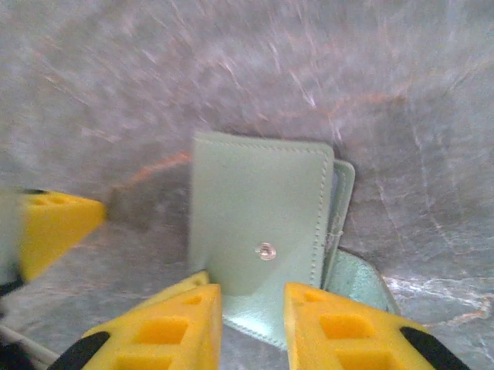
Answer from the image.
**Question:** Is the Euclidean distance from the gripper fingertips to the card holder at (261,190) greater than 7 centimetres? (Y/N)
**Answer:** N

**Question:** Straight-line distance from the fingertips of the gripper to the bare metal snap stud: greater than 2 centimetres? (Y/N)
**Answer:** Y

